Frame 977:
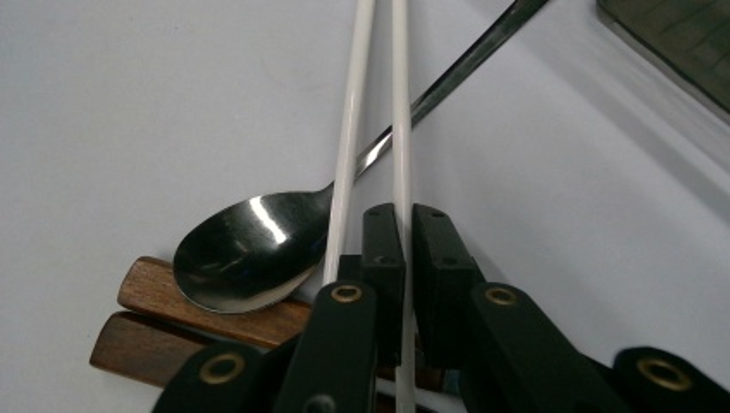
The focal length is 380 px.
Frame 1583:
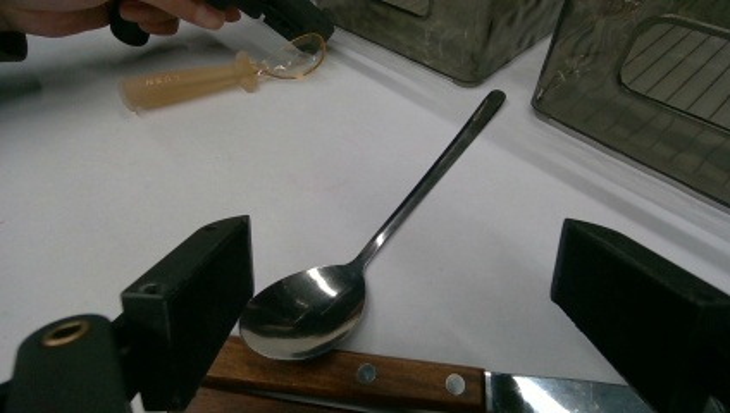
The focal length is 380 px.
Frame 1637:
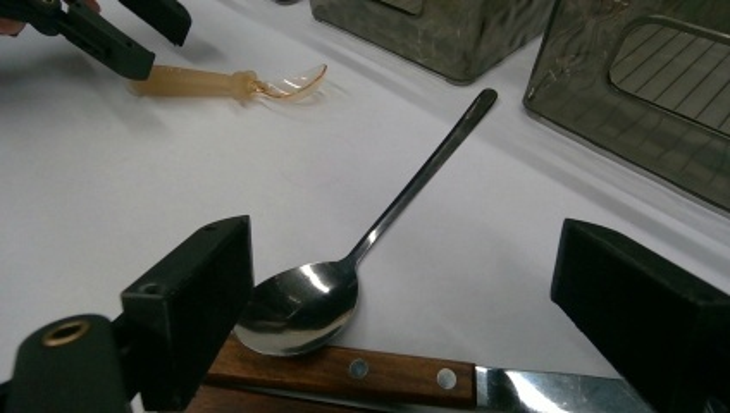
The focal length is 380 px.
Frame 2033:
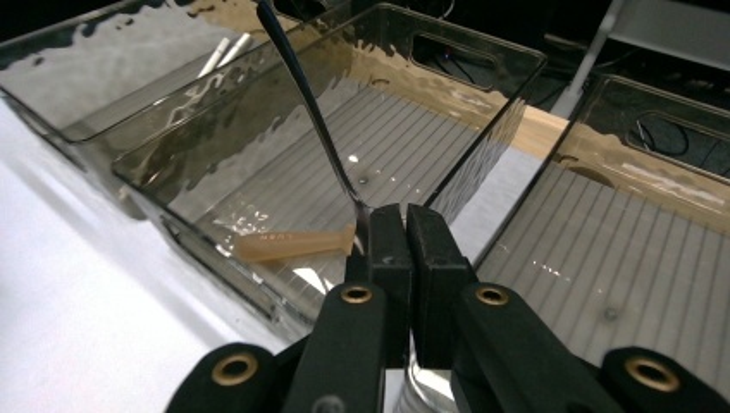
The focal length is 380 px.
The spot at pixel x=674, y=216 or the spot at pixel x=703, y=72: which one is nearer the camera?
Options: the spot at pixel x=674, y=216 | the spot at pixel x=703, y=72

the spot at pixel x=674, y=216

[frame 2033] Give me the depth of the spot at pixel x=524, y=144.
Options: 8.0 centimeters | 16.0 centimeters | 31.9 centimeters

31.9 centimeters

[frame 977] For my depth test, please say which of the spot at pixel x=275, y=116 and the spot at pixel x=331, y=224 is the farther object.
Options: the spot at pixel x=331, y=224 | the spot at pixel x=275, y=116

the spot at pixel x=275, y=116

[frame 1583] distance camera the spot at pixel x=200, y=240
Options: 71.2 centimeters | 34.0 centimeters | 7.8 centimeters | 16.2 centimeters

7.8 centimeters

